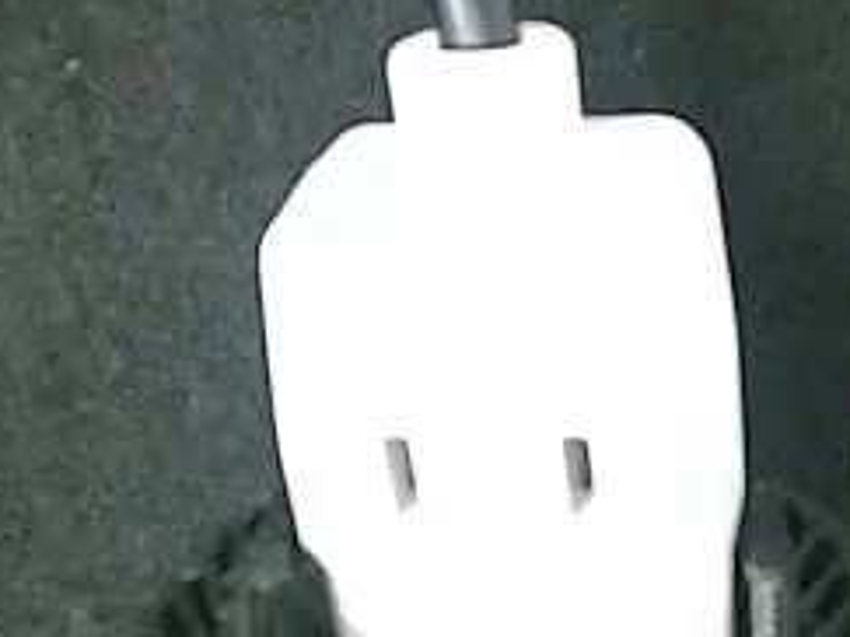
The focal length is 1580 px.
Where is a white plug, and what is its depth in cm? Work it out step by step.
Location: (498, 306)
Edge pixels: (341, 627), (730, 588)
Size in pixels = sqrt((730 - 341)**2 + (627 - 588)**2) = 391 px
Real size ~ 2.9 cm
Distance from the camera = focal length * real size / size in pixels = 1580 * 2.9 / 391 = 11.7 cm
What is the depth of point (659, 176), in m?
0.108
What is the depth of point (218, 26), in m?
0.130
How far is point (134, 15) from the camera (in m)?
0.129
